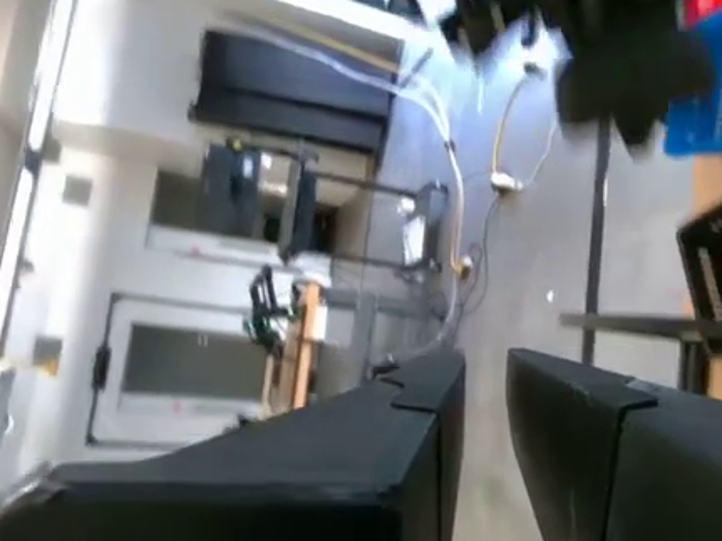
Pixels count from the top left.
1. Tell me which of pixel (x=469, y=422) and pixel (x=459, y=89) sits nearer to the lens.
Pixel (x=469, y=422)
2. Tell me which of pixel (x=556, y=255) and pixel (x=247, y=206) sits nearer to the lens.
Pixel (x=556, y=255)
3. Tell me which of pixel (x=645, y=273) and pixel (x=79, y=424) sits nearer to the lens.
Pixel (x=645, y=273)
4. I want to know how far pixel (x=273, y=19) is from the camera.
Approx. 4.23m
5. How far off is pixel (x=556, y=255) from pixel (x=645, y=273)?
Approx. 0.58m
